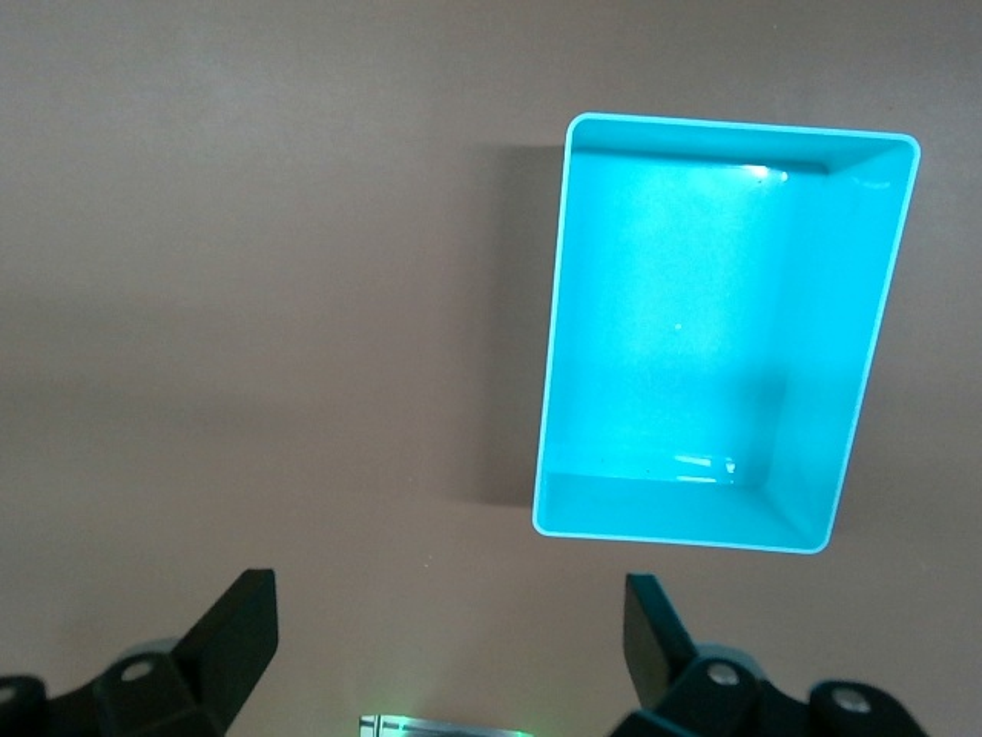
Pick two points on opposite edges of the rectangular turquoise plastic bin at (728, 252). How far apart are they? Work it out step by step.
True size ≈ 24.8 cm
Edges: (553, 319), (874, 348)
Size in the image = √((874 - 553)² + (348 - 319)²) = 322 px
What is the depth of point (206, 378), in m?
0.563
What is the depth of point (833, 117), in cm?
48.7
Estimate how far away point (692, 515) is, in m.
0.510
